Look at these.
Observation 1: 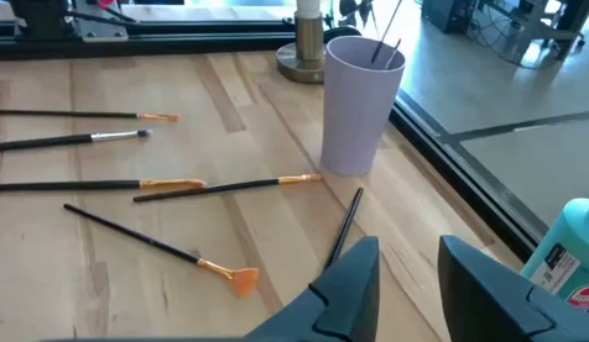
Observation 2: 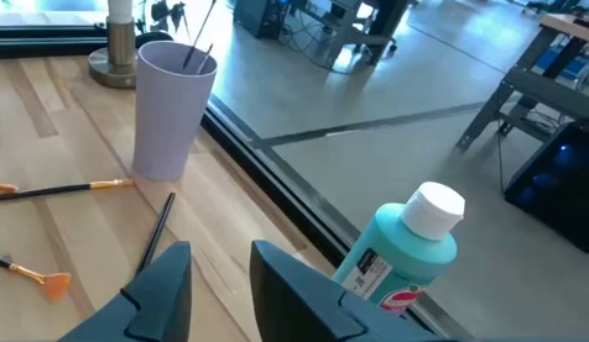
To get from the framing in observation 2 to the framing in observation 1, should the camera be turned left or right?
left
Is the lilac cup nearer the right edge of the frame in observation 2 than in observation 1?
no
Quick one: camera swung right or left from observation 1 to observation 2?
right
